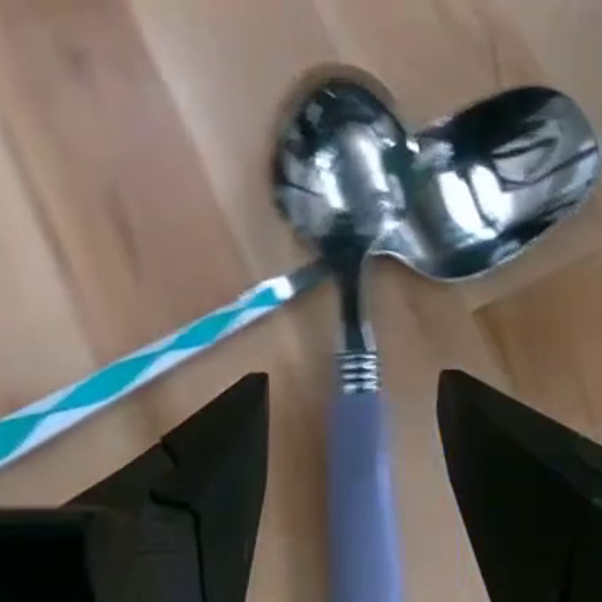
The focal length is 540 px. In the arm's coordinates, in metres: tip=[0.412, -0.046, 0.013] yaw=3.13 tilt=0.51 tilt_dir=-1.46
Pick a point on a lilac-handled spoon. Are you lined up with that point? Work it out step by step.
Lilac-handled spoon: at (350, 388)
Spot straight below the gripper: (357, 392)
Gap right in the picture ≈ -0.002 m
Gap up in the picture ≈ 0.001 m
Picture right, in the arm's axes = (cos(yaw), sin(yaw)) = (cos(3.13), sin(3.13)) = (-1.000, 0.012)
Picture up, in the arm's axes = (-sin(yaw), cos(yaw)) = (-0.012, -1.000)
Move = gap right × picture right + gap up × picture up = -0.002 × (-1.000, 0.012) + 0.001 × (-0.012, -1.000) = (0.002, -0.001) m
New position = tip + move = (0.412, -0.046) + (0.002, -0.001) = (0.414, -0.047) m
Length of the move = √(0.002² + (-0.001)²) = 0.002 m
Lined up (within 0.02 m)? 0.002 < 0.02, so yes
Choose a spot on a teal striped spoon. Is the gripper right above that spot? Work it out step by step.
Teal striped spoon: at (97, 388)
Spot straight below the gripper: (357, 392)
Gap right in the picture ≈ -0.059 m
Gap up in the picture ≈ 0.000 m
Picture right, in the arm's axes = (cos(yaw), sin(yaw)) = (cos(3.13), sin(3.13)) = (-1.000, 0.012)
Picture up, in the arm's axes = (-sin(yaw), cos(yaw)) = (-0.012, -1.000)
Move = gap right × picture right + gap up × picture up = -0.059 × (-1.000, 0.012) + 0.000 × (-0.012, -1.000) = (0.059, -0.001) m
New position = tip + move = (0.412, -0.046) + (0.059, -0.001) = (0.471, -0.047) m
Length of the move = √(0.059² + (-0.001)²) = 0.059 m
Lined up (within 0.02 m)? 0.059 ≥ 0.02, so no
